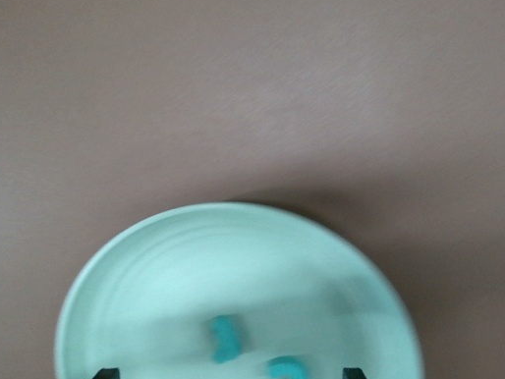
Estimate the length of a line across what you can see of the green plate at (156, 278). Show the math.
Actual size ≈ 18.9 cm
Opposite edges: (56, 333), (415, 333)
Size in the image = 415 - 56 = 359 px
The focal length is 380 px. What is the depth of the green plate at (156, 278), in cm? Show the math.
Depth = focal length * actual size / size in the image = 380 * 18.9 / 359 = 20.0 cm
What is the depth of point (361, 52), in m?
0.185
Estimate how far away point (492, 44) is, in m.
0.177
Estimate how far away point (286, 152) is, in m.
0.199
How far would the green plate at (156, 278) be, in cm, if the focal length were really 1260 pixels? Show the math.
Depth = focal length * actual size / size in the image = 1260 * 18.9 / 359 = 66.3 cm
